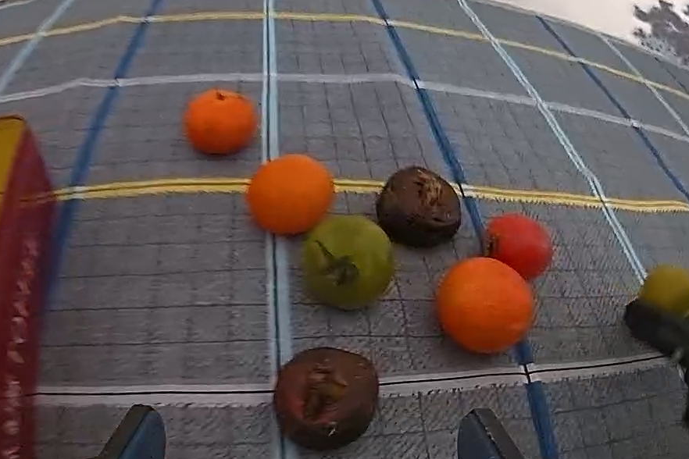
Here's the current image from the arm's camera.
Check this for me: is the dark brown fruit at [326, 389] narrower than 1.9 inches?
Yes
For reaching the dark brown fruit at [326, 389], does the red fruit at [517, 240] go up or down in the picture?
Down
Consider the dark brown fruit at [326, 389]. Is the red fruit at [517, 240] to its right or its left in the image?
Right
